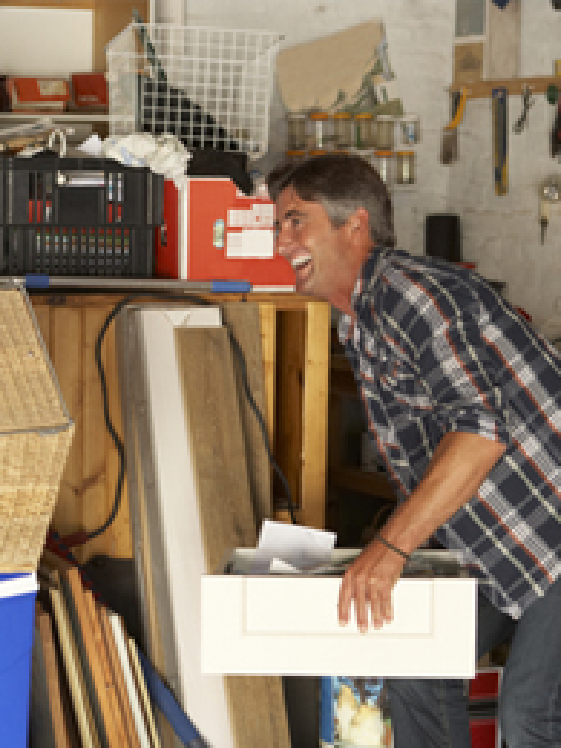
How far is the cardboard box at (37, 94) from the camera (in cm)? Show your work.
Opposite edges: (6, 93), (70, 95)
True size across the line of sight ≈ 23.2 cm
Size in the image = √((70 − 6)² + (95 − 93)²) = 64 px
Focal length ≈ 1410 px
Distance from the camera = focal length × true size / size in the image = 1410 × 23.2 / 64 = 511.1 cm
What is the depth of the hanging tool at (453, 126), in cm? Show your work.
Opposite edges: (459, 90), (447, 165)
True size across the line of sight ≈ 28.2 cm
Size in the image = √((459 − 447)² + (165 − 90)²) = 76 px
Distance from the camera = focal length × true size / size in the image = 1410 × 28.2 / 76 = 523.2 cm
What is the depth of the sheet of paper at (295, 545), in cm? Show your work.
Opposite edges: (256, 547), (334, 547)
True size across the line of sight ≈ 14.0 cm
Size in the image = 334 − 256 = 78 px
Distance from the camera = focal length × true size / size in the image = 1410 × 14.0 / 78 = 253.1 cm
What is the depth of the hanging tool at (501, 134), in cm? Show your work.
Opposite edges: (500, 87), (500, 195)
True size across the line of sight ≈ 37.8 cm
Size in the image = 195 − 87 = 108 px
Distance from the camera = focal length × true size / size in the image = 1410 × 37.8 / 108 = 493.5 cm
